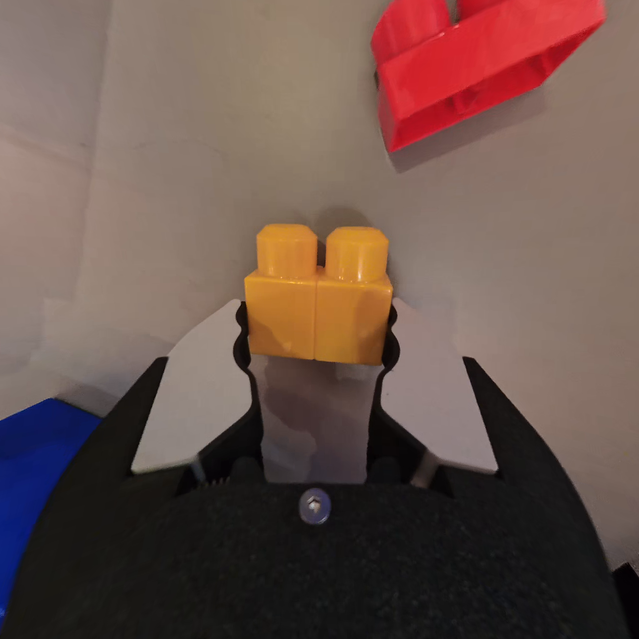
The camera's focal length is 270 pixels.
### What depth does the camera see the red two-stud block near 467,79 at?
Approximately 8.8cm.

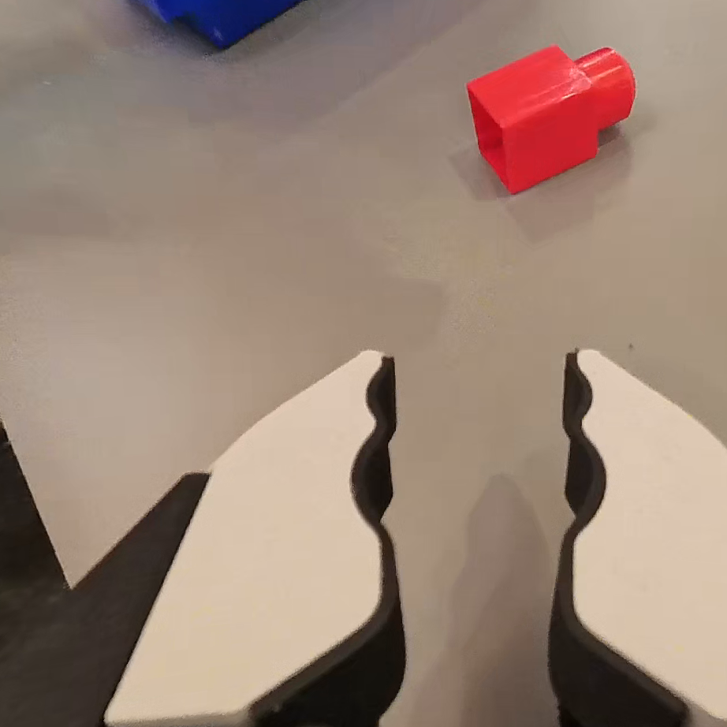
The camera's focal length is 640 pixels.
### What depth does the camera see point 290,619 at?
Approximately 7.2cm.

